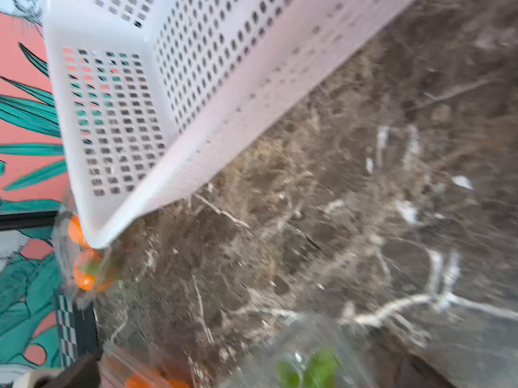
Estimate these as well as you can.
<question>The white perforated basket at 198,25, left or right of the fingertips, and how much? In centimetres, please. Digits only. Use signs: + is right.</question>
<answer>-5.1</answer>
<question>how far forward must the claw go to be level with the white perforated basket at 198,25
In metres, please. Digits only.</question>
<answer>0.278</answer>
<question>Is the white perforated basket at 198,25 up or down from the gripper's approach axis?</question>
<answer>up</answer>
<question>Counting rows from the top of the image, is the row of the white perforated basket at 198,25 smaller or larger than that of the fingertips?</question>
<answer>smaller</answer>
